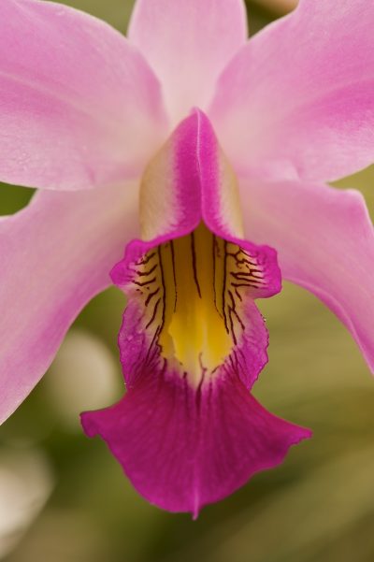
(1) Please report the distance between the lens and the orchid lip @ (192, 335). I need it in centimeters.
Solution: ~17.5 centimeters.
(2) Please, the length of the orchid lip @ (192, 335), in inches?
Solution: ~2.0 inches.
